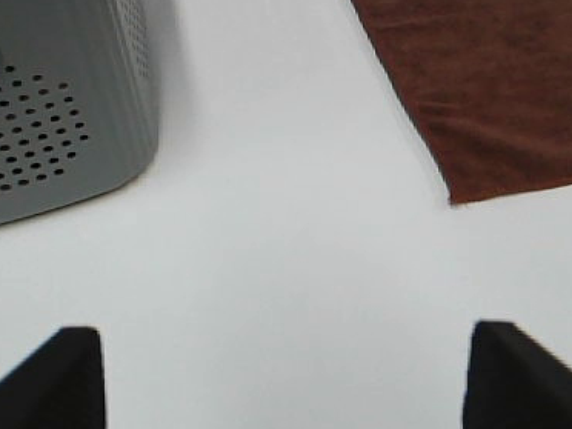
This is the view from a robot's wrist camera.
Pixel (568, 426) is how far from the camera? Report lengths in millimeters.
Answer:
87 millimeters
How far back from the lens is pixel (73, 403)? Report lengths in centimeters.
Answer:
10.4 centimeters
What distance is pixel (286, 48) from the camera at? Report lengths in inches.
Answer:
21.7 inches
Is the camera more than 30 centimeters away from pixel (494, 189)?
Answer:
yes
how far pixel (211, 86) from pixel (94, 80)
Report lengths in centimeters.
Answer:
14.1 centimeters
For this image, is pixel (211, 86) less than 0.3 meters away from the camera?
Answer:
no
